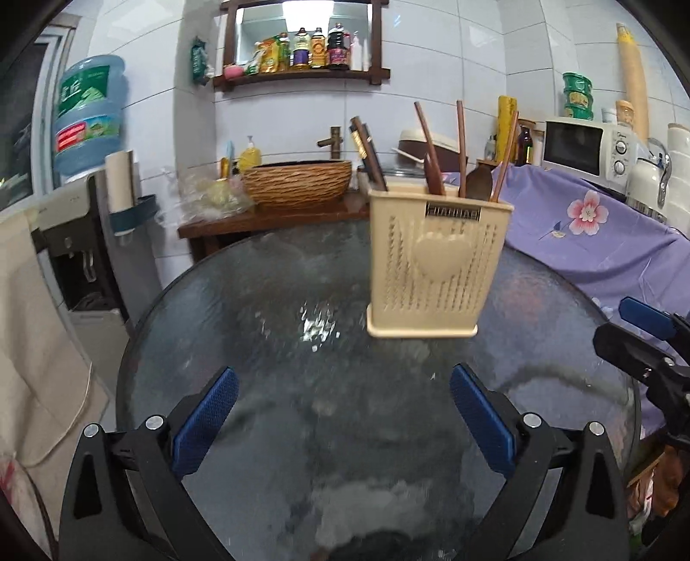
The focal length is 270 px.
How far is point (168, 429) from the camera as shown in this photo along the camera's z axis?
62mm

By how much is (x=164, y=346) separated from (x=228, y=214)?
2.008ft

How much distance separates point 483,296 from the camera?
25.9cm

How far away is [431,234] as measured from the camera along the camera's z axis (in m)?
0.226

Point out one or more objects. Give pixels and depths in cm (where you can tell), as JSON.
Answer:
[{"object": "round glass table", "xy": [268, 345]}, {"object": "wicker basket", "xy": [298, 181], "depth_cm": 73.1}, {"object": "wooden side table", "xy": [258, 220], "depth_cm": 74.0}, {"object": "beige perforated utensil holder", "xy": [438, 268], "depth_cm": 24.3}]

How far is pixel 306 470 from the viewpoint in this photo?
0.524 ft

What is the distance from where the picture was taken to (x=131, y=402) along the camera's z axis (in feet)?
0.614

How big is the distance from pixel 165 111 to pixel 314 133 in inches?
25.68

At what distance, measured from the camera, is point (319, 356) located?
266 mm

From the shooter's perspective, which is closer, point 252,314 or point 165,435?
point 165,435

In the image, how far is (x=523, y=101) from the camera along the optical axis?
83.7 centimetres

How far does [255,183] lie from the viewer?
2.475 ft

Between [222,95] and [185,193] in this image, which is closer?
[185,193]

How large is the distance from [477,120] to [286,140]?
967 mm

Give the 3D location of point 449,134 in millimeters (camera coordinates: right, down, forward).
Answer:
(518, -767, 1069)

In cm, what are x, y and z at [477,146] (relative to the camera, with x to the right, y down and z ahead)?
(69.2, -74.8, 110.3)

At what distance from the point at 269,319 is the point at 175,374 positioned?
136 millimetres

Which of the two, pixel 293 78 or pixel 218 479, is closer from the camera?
pixel 218 479
